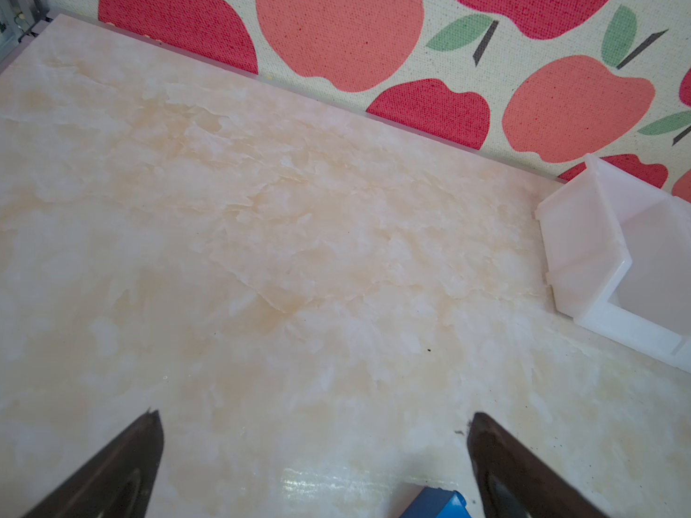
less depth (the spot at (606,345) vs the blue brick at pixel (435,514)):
the blue brick at pixel (435,514)
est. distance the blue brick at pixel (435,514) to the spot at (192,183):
11.2 inches
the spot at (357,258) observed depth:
11.6 inches
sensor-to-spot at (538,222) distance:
16.8 inches
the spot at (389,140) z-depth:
15.4 inches
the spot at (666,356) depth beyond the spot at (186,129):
3.3 inches
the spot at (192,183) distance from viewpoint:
10.4 inches
